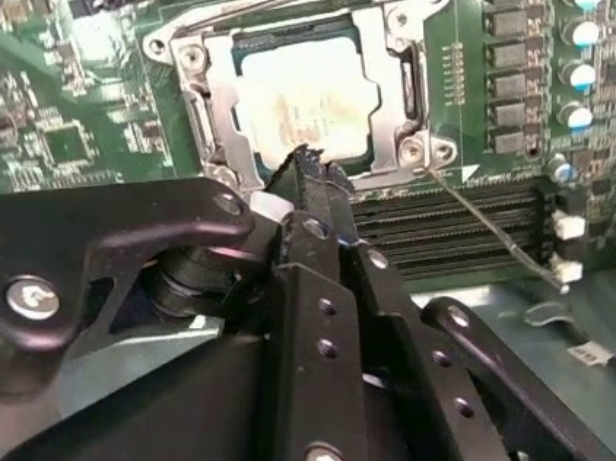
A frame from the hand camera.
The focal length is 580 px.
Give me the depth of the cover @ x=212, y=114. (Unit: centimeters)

About 20.2 cm.

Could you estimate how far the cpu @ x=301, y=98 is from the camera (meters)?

About 0.197 m.

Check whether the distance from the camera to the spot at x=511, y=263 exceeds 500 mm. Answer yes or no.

No.

